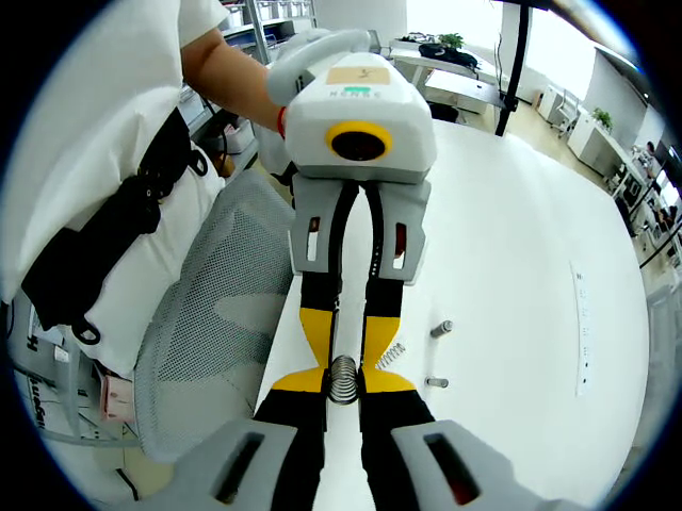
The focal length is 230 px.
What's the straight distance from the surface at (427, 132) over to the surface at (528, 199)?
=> About 526 mm.
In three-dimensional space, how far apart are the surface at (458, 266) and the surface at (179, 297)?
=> About 412 mm.
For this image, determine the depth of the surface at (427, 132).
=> About 76 mm.
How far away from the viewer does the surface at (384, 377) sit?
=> About 93 mm.
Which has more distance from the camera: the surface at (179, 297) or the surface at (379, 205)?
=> The surface at (179, 297).
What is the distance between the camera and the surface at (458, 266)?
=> About 336 mm.
